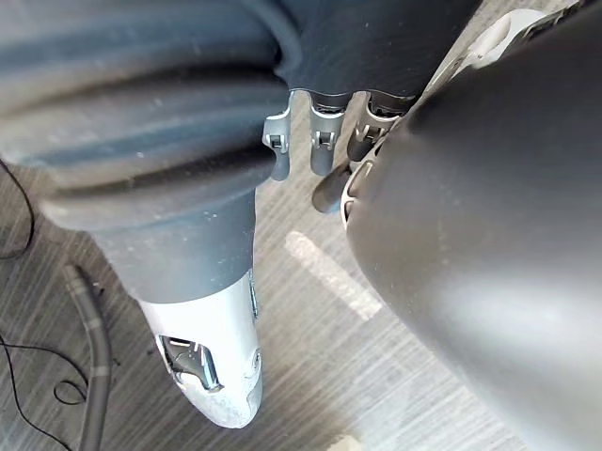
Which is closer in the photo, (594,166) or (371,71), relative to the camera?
(594,166)

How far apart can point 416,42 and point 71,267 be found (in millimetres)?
898

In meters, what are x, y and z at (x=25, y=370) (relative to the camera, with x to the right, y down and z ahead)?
(-0.832, 0.414, 0.862)

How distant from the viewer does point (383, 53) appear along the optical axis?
74mm

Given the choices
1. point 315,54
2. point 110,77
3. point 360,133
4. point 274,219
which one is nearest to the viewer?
point 110,77

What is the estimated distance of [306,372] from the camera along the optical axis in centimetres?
73.9

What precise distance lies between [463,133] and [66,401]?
123.7 cm

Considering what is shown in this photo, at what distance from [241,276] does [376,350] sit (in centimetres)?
73.1

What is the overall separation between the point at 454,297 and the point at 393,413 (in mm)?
854

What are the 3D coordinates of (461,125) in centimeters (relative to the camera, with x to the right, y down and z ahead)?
(3.8, -2.5, 6.4)

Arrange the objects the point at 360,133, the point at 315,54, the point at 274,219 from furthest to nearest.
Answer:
1. the point at 274,219
2. the point at 360,133
3. the point at 315,54

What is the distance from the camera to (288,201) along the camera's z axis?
62.7 centimetres

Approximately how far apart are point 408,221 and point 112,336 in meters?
0.930

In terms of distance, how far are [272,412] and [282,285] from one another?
1.275 ft

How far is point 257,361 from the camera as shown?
0.068m

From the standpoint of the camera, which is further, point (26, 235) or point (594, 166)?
point (26, 235)

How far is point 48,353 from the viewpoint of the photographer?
833mm

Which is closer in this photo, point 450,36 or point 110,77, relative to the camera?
point 110,77

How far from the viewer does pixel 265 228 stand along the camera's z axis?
25.55 inches

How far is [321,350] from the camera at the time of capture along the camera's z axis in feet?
2.351

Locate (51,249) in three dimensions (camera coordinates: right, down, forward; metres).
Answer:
(-0.628, 0.032, 0.730)

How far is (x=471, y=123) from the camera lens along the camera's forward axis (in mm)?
60

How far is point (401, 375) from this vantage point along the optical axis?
0.709 meters
